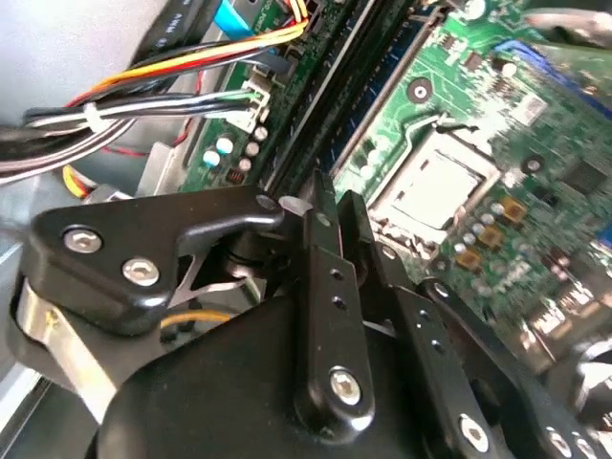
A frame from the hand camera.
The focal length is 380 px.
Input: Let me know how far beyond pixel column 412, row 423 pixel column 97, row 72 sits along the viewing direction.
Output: 112 millimeters
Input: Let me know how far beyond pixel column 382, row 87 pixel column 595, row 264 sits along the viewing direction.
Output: 67 millimeters
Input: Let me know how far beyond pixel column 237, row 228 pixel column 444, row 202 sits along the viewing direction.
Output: 98 millimeters
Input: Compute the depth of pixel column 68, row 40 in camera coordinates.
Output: 176 millimeters
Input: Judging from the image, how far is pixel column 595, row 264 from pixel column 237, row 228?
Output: 230 millimeters
